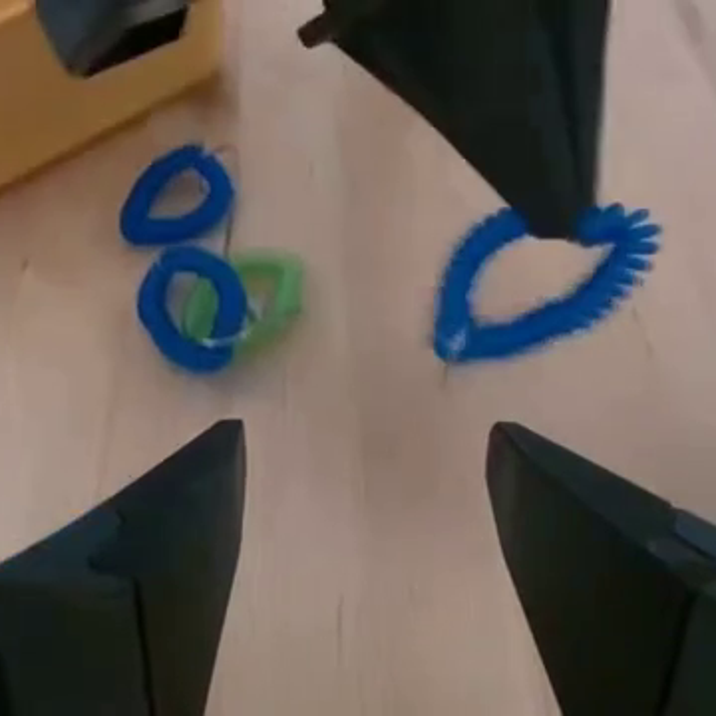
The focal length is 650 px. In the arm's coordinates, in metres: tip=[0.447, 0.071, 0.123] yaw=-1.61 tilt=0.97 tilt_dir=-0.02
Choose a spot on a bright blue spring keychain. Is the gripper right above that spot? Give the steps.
Bright blue spring keychain: at (621, 275)
Where the gripper would land: (351, 628)
Offset right in the image ≈ 0.065 m
Offset up in the image ≈ 0.059 m
Image right, in the arm's axes = (cos(yaw), sin(yaw)) = (cos(-1.61), sin(-1.61)) = (-0.039, -0.999)
Image up, in the arm's axes = (-sin(yaw), cos(yaw)) = (0.999, -0.039)
Move = offset right × image right + offset up × image up = 0.065 × (-0.039, -0.999) + 0.059 × (0.999, -0.039) = (0.056, -0.067) m
Target = tip + move = (0.447, 0.071) + (0.056, -0.067) = (0.503, 0.004) m
Distance to move = √(0.056² + (-0.067)²) = 0.087 m
Lined up (within 0.02 m)? 0.087 ≥ 0.02, so no
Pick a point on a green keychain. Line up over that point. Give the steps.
Green keychain: at (263, 267)
Where the gripper would land: (351, 628)
Offset right in the image ≈ -0.031 m
Offset up in the image ≈ 0.139 m
Image right, in the arm's axes = (cos(yaw), sin(yaw)) = (cos(-1.61), sin(-1.61)) = (-0.039, -0.999)
Image up, in the arm's axes = (-sin(yaw), cos(yaw)) = (0.999, -0.039)
Move = offset right × image right + offset up × image up = -0.031 × (-0.039, -0.999) + 0.139 × (0.999, -0.039) = (0.140, 0.026) m
Target = tip + move = (0.447, 0.071) + (0.140, 0.026) = (0.587, 0.097) m
Distance to move = √(0.140² + 0.026²) = 0.142 m
Lined up to begin with (within 0.02 m)? 0.142 ≥ 0.02, so no
